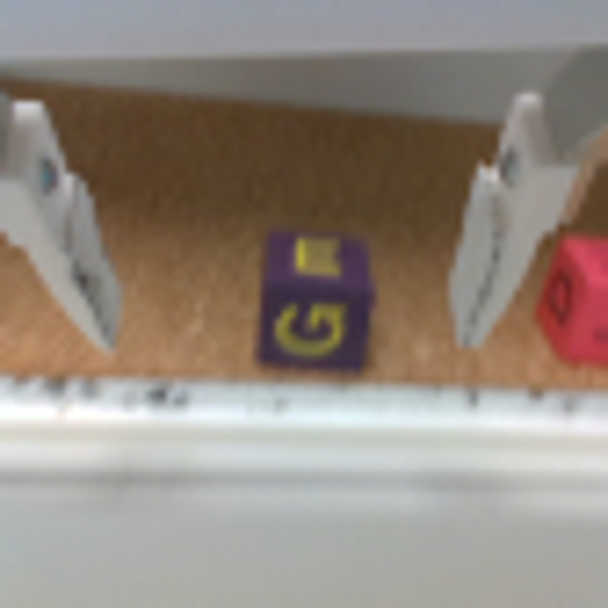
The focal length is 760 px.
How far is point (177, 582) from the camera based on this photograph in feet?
0.546

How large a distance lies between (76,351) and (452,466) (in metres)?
0.104

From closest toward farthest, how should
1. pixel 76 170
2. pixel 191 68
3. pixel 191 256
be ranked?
pixel 191 256
pixel 76 170
pixel 191 68

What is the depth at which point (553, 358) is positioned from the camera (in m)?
0.221

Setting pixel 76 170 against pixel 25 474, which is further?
pixel 76 170

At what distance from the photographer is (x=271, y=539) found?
0.587 ft

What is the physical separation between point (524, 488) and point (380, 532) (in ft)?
0.140

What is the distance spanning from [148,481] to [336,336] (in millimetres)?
59

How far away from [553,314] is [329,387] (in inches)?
2.75

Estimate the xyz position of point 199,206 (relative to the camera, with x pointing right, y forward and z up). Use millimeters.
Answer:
(-40, 274, 36)

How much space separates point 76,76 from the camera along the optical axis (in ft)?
1.139

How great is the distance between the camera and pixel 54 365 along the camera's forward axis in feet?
0.642

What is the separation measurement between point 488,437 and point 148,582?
97 millimetres

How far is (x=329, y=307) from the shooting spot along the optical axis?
19.3cm

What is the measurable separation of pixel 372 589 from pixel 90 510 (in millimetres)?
68

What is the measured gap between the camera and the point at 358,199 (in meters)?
0.290

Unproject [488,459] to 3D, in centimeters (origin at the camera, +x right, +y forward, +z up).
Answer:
(4.8, 20.6, -4.2)

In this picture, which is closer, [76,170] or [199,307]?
[199,307]

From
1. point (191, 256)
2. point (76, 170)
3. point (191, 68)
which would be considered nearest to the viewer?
point (191, 256)

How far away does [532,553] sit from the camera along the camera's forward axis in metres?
0.183

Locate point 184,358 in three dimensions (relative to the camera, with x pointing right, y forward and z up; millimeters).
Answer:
(-34, 204, -14)

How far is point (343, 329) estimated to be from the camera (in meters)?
0.196

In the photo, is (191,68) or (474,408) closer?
(474,408)
